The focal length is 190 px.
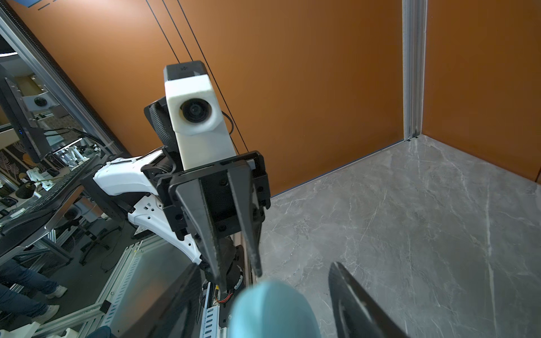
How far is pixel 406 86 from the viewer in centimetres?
67.0

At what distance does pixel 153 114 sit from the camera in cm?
20.6

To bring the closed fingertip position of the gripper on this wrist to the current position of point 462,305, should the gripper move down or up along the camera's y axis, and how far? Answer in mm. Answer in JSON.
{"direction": "down", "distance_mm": 183}

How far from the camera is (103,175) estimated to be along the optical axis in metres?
0.353

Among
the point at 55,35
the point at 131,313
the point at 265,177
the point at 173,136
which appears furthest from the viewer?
the point at 131,313

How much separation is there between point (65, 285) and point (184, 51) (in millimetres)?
2895

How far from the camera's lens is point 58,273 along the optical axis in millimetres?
2290

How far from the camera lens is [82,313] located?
61.6 cm

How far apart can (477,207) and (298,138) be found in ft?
1.617

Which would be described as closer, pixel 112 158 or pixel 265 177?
pixel 265 177

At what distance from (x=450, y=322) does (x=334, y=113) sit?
0.558m

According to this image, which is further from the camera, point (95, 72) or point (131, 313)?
point (131, 313)

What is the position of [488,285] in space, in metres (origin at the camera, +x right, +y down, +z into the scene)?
(0.402, 0.205, 0.340)

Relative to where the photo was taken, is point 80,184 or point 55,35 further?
point 55,35

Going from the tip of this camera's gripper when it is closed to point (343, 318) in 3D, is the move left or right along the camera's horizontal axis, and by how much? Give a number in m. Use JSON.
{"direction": "right", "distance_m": 0.034}

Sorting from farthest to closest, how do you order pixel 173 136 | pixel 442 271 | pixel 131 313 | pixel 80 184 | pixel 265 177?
pixel 131 313 → pixel 80 184 → pixel 442 271 → pixel 173 136 → pixel 265 177

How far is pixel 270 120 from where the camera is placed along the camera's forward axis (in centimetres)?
66.5

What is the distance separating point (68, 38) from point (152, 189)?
518 mm

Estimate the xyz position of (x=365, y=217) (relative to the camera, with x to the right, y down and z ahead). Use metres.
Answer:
(0.284, 0.141, 0.533)

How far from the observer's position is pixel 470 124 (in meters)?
0.553

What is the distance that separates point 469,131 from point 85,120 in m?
1.139

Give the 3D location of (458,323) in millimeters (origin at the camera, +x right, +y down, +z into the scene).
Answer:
(327, 251, 319)

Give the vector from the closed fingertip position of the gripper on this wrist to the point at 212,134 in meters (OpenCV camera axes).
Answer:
(-0.044, -0.074, 0.069)

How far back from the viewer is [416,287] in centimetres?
37.4

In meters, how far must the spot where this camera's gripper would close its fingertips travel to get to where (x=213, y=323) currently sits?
0.502

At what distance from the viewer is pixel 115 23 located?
1.632 ft
